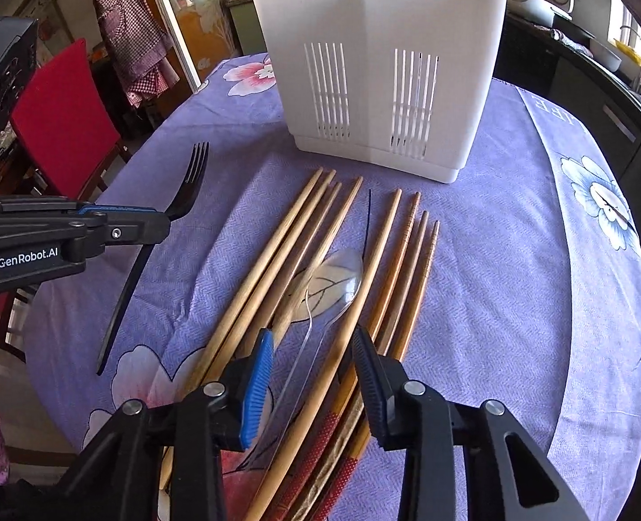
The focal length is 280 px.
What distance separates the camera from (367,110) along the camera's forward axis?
156 millimetres

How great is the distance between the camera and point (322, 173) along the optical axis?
19.9 cm

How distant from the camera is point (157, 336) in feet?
0.487

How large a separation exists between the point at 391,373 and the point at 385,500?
0.080m

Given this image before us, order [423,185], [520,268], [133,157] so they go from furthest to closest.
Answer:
[133,157], [423,185], [520,268]

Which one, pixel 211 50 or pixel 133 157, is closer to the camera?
pixel 133 157

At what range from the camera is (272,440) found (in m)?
0.116

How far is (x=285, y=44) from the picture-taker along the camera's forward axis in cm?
12.9

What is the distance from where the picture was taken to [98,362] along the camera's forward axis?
13.1 centimetres

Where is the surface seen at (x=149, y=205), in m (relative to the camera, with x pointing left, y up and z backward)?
(0.154, 0.051, -0.211)

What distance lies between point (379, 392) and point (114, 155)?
1426mm

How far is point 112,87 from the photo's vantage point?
1.285 metres

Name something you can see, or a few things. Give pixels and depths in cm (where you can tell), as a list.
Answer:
- white holder (383, 65): 12.3 cm
- chopsticks (276, 262): 16.2 cm
- clear spoon (334, 285)

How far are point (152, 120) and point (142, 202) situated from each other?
2.075m

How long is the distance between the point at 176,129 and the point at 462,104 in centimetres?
30.6

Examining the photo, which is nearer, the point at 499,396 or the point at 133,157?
the point at 499,396

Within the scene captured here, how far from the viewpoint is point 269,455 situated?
0.365 ft

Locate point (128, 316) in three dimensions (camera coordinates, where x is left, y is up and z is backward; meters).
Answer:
(0.135, -0.039, -0.158)
